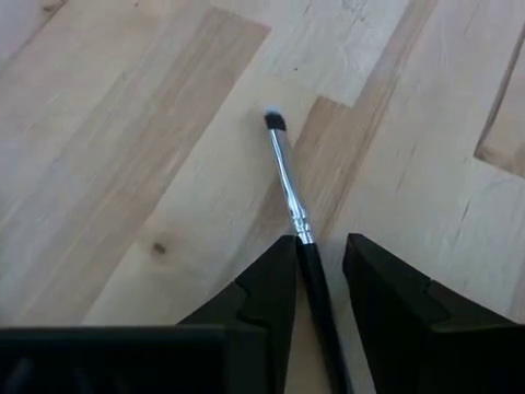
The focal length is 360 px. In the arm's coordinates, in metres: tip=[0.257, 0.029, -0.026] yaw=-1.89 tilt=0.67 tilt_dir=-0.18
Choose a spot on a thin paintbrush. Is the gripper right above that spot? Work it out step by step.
Thin paintbrush: pixel (288, 186)
Spot straight below the gripper: (329, 257)
Offset right in the picture: about -0.014 m
Offset up in the picture: about 0.022 m
Picture right, in the arm's axes = (cos(yaw), sin(yaw)) = (cos(-1.89), sin(-1.89)) = (-0.314, -0.949)
Picture up, in the arm's axes = (-sin(yaw), cos(yaw)) = (0.949, -0.314)
Move = offset right * picture right + offset up * picture up = -0.014 * (-0.314, -0.949) + 0.022 * (0.949, -0.314) = (0.025, 0.006) m
New position = tip + move = (0.257, 0.029) + (0.025, 0.006) = (0.282, 0.035) m
Length of the move = sqrt(0.025^2 + 0.006^2) = 0.026 m
Lined up (within 0.02 m)? 0.026 >= 0.02, so no
